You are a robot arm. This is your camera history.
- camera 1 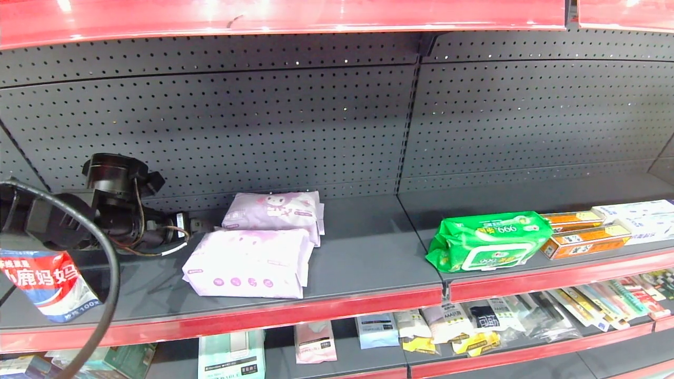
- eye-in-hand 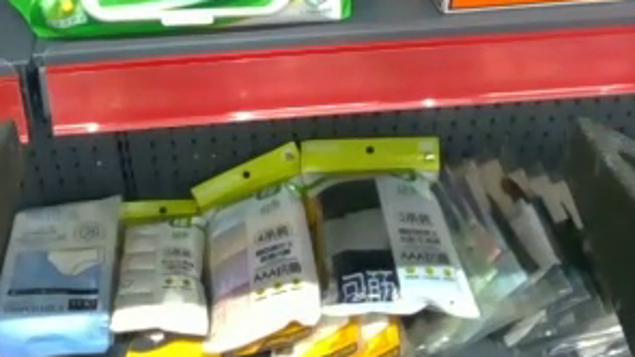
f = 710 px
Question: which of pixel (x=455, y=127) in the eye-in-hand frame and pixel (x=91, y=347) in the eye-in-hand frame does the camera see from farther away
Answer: Pixel (x=455, y=127) in the eye-in-hand frame is deeper.

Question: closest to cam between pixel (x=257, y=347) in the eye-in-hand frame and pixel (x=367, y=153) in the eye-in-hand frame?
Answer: Pixel (x=257, y=347) in the eye-in-hand frame is nearer the lens.

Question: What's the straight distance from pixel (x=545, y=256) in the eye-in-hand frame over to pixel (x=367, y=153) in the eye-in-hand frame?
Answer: The distance is about 21.8 cm.

